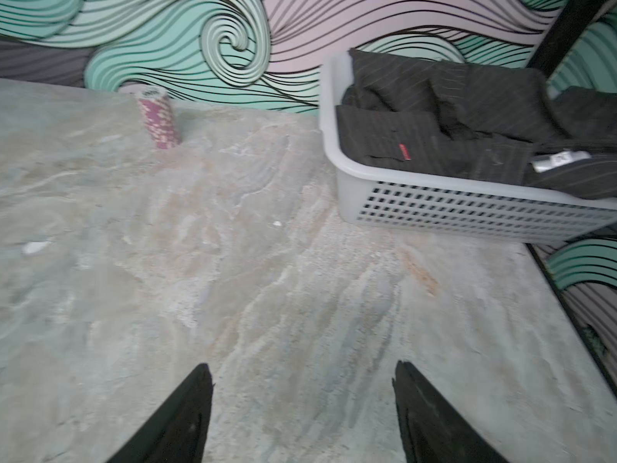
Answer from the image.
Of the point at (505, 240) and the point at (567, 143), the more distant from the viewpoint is the point at (505, 240).
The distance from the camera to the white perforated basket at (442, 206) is 26.3 cm.
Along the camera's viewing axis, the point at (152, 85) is 46.1 cm out.
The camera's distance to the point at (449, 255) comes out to 31.1 cm.
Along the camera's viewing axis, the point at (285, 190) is 34.7 cm out.
